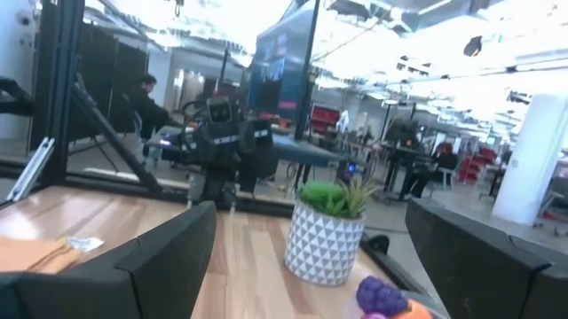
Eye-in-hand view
the point at (402, 103) → the point at (519, 218) length (meters): 2.75
depth at the point at (118, 93) (meters): 3.55
depth of the point at (490, 79) (meters): 5.13
the point at (519, 218) depth from viewpoint (meters): 4.81
more remote of the point at (147, 19) and the point at (475, 172): point at (475, 172)
measured depth of the point at (402, 103) (meters): 5.32
